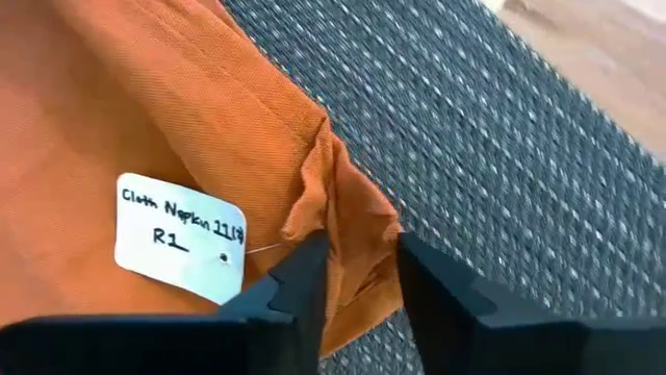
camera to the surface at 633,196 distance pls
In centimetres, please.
About 11.2 centimetres from the camera.
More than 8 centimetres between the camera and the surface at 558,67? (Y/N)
Y
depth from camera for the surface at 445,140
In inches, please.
I'd say 4.6 inches.
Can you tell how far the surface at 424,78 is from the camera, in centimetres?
Roughly 11.5 centimetres from the viewpoint.
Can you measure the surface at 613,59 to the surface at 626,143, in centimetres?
Around 2.8 centimetres, point to point.
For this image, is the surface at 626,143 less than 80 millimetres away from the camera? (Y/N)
N
